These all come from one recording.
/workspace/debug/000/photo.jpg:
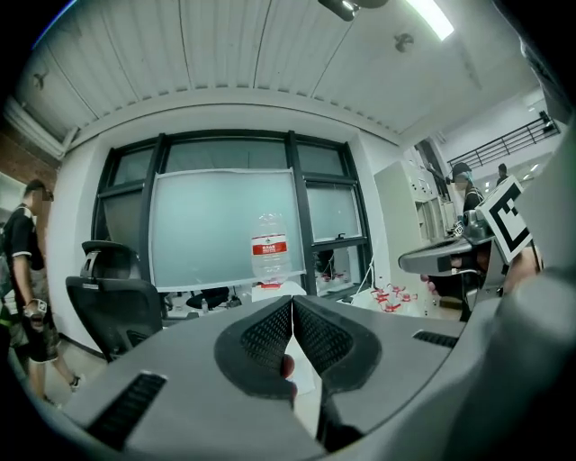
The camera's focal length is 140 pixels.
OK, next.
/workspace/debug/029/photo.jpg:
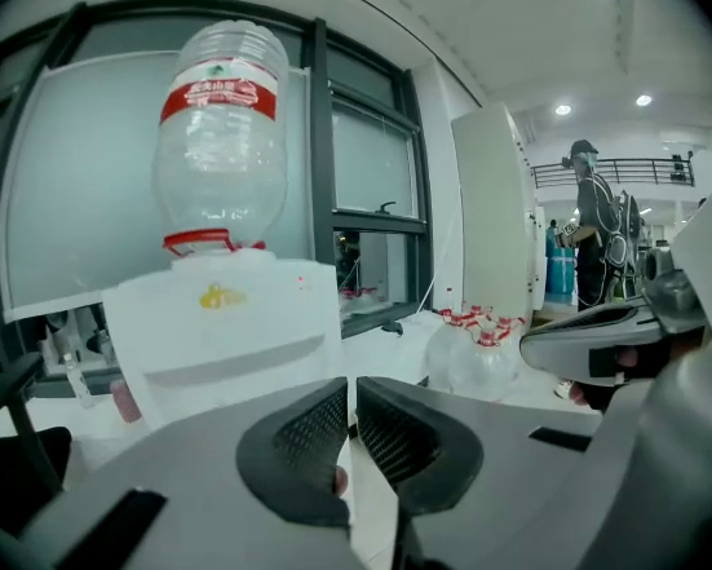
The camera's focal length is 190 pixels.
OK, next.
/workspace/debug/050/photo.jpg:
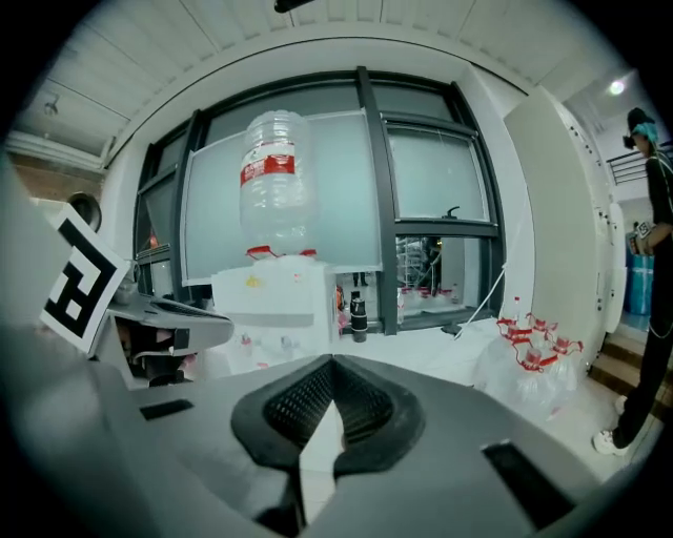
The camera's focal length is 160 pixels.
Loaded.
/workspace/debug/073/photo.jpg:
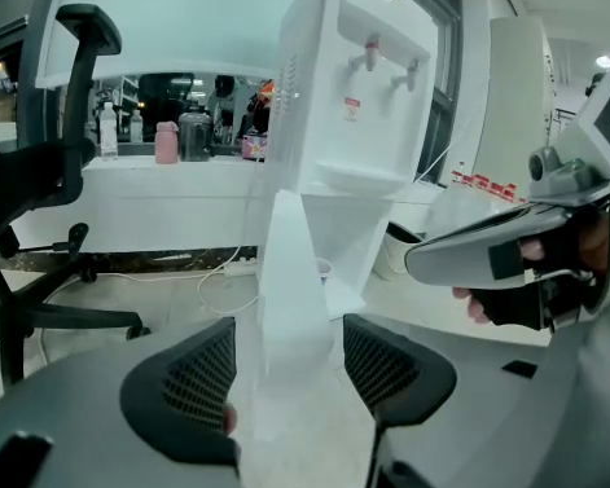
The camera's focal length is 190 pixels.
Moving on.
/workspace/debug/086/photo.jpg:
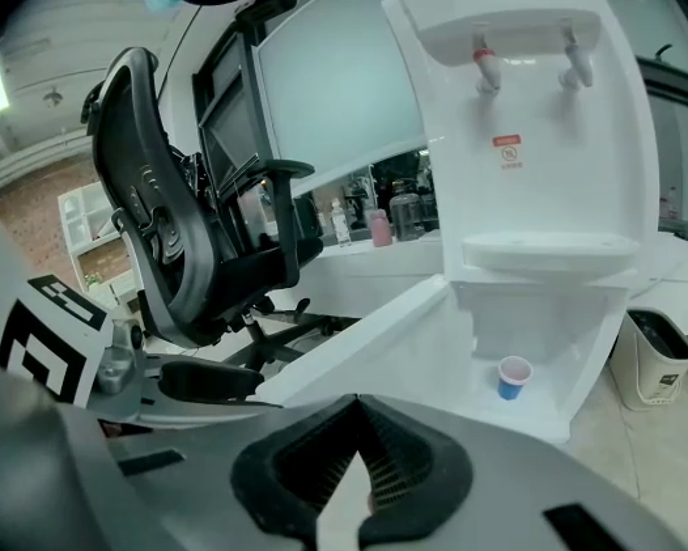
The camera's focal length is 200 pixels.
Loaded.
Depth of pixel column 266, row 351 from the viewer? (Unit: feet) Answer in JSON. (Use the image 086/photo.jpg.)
{"estimate_ft": 2.3}
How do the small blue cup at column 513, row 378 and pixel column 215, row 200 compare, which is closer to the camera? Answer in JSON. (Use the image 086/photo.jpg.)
{"estimate": "small blue cup at column 513, row 378"}
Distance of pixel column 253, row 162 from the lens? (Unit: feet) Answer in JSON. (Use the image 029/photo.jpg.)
{"estimate_ft": 0.8}
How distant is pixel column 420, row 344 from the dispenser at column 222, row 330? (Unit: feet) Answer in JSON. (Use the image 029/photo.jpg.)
{"estimate_ft": 3.3}
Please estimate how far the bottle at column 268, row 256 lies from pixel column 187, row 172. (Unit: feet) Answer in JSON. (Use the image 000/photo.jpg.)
{"estimate_ft": 4.3}
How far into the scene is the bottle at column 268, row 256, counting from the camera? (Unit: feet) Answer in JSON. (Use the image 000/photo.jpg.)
{"estimate_ft": 2.3}
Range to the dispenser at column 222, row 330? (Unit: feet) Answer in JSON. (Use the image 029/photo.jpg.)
{"estimate_ft": 0.6}
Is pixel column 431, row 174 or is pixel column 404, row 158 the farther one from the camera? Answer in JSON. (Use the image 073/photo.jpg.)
{"estimate": "pixel column 431, row 174"}
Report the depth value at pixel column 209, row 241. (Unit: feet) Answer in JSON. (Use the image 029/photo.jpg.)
{"estimate_ft": 0.7}
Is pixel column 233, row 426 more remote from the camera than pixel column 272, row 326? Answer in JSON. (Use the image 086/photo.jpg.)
{"estimate": false}
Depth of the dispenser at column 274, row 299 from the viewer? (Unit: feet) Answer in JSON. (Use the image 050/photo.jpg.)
{"estimate_ft": 1.0}
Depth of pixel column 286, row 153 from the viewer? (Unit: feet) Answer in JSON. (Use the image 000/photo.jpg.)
{"estimate_ft": 5.2}
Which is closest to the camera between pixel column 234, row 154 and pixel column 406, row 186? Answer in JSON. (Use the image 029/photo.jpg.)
{"estimate": "pixel column 234, row 154"}
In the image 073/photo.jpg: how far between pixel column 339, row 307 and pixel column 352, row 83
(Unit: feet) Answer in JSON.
{"estimate_ft": 1.8}
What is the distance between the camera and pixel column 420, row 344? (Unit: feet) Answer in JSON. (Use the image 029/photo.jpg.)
{"estimate_ft": 3.4}
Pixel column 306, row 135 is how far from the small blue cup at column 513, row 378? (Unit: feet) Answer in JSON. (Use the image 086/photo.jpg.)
{"estimate_ft": 4.6}
